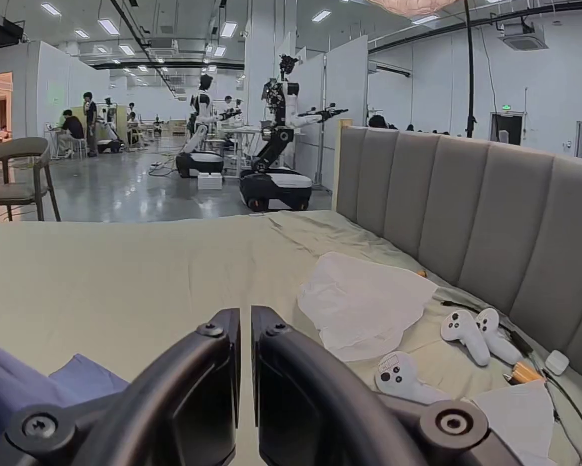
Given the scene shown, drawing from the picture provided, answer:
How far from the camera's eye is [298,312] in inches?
21.99

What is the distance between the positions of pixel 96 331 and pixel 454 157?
84.6 centimetres

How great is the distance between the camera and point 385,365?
15.74 inches

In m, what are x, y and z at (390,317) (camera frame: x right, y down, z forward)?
(0.180, 0.154, 0.490)

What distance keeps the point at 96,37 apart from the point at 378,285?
354.55 inches

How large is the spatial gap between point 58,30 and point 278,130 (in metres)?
7.620

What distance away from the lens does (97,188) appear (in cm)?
314.9

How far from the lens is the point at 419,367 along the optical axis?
431 mm

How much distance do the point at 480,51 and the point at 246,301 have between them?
8306 millimetres

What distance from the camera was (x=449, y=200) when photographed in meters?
0.644

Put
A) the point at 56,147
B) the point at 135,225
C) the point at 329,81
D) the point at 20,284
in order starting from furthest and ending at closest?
the point at 56,147, the point at 329,81, the point at 135,225, the point at 20,284

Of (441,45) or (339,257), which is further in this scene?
(441,45)

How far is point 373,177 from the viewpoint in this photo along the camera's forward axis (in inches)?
36.14

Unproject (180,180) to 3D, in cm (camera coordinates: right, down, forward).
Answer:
(-155.6, -72.4, 376.7)

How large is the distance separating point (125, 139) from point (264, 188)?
5.430 metres

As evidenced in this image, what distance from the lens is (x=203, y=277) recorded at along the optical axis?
64.4 centimetres

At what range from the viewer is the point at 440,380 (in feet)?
1.302

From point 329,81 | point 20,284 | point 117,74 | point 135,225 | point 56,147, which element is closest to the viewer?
point 20,284

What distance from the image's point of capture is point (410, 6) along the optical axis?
87.4 centimetres

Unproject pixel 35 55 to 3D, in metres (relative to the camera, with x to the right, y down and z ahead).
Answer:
(-5.796, -3.881, 3.740)

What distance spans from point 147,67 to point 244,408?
801.6 centimetres

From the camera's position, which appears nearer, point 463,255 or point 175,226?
point 463,255

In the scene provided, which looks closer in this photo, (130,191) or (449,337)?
(449,337)
